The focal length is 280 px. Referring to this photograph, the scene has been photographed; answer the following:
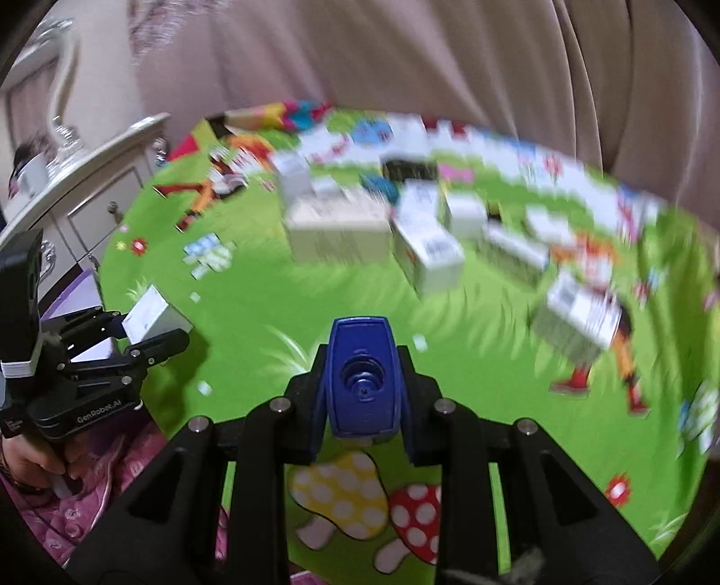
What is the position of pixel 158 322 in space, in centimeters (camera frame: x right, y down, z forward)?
(-14.2, 2.9, 15.2)

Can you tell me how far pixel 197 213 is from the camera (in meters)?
0.381

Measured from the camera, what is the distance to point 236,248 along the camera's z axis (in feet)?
1.011

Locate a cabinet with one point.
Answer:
[90, 180]

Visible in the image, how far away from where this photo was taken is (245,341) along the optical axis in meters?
0.210

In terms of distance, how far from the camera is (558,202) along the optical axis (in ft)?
1.167

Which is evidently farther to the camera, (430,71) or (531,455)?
(430,71)

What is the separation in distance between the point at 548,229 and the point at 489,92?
31.5cm

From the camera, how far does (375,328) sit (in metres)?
0.110

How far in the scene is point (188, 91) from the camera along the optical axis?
1.759 feet

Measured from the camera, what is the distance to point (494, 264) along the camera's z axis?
263 mm

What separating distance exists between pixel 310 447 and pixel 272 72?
76.3 centimetres

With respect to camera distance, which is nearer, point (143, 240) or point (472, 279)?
point (472, 279)

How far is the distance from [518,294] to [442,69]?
1.456 feet

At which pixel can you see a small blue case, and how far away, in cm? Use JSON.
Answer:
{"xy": [362, 382], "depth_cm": 10.0}

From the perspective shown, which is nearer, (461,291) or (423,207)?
(461,291)

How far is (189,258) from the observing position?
30.1 cm

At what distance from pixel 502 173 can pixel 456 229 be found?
248 millimetres

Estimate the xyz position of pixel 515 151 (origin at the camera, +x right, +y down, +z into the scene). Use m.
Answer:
(0.294, -0.251, 0.433)
